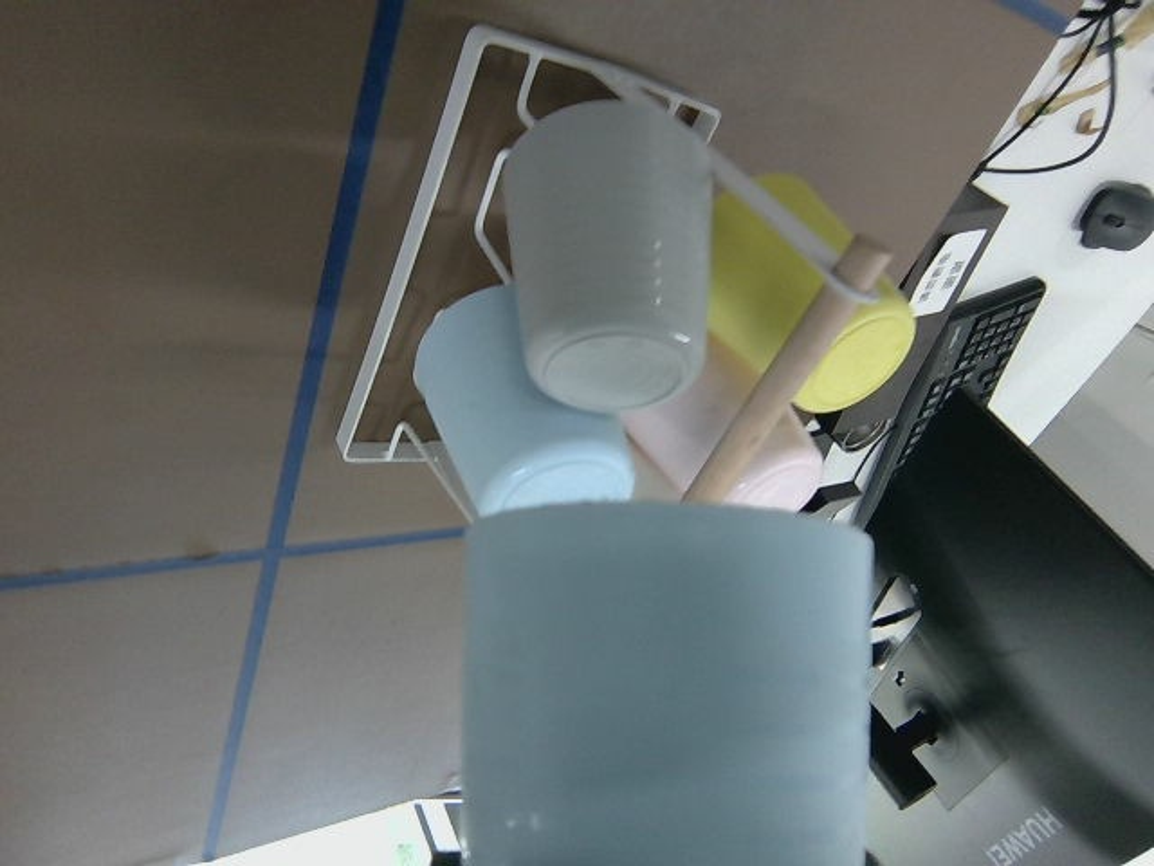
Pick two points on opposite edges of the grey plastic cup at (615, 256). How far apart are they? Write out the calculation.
True span ≈ 6.7 cm
Edges: (511, 256), (709, 256)
Span in the image = 709 - 511 = 198 px
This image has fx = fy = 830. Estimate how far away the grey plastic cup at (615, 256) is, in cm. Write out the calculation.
Depth = focal length × true span / span in the image = 830 × 6.7 / 198 = 28.1 cm
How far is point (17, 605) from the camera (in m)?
0.422
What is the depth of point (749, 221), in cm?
33.4
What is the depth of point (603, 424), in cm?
28.4
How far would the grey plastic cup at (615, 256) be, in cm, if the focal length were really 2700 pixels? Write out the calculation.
Depth = focal length × true span / span in the image = 2700 × 6.7 / 198 = 91.4 cm
